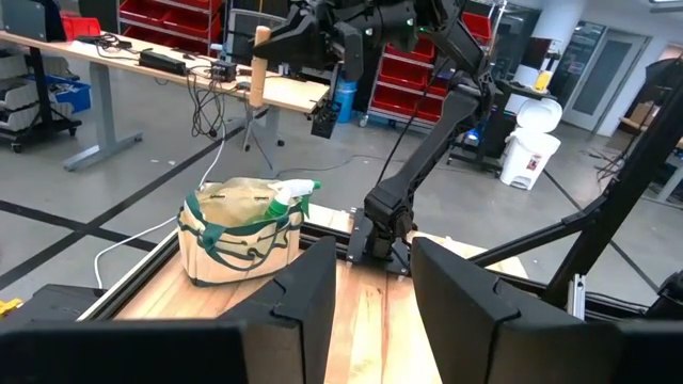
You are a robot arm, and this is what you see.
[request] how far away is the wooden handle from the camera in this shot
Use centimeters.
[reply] 40.3 cm
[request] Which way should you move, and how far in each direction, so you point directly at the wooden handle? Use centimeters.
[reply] 11.0 cm to the left and 6.3 cm up
